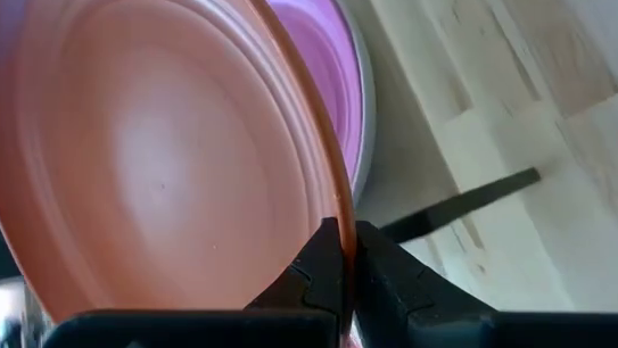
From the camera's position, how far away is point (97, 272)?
0.560ft

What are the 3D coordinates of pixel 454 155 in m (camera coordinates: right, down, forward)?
(0.131, -0.017, 0.327)

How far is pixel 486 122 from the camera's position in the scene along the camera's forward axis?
30.4 cm

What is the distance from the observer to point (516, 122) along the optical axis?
287 millimetres

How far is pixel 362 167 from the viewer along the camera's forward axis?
187 mm

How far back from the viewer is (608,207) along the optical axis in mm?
246

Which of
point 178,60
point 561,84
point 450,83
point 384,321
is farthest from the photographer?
point 450,83

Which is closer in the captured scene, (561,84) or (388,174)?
(388,174)

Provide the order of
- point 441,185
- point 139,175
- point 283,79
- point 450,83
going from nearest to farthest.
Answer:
1. point 283,79
2. point 139,175
3. point 441,185
4. point 450,83

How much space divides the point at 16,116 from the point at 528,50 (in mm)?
326

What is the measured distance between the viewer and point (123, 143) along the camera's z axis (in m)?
0.146

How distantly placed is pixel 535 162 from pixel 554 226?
0.051 m

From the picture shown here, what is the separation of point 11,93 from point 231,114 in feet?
0.350

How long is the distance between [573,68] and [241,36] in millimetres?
260

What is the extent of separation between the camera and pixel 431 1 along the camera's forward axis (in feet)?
1.104

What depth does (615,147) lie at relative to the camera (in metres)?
0.242

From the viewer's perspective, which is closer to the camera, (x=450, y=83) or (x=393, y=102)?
(x=393, y=102)

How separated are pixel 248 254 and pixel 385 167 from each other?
0.326 ft

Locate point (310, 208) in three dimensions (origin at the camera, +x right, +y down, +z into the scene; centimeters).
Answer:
(0.0, 1.1, 11.5)

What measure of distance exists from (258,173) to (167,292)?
0.245ft

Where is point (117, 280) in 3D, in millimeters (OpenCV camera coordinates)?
(-86, 48, 168)

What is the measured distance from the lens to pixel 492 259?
1.004 ft

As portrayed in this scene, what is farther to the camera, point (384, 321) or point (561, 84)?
point (561, 84)
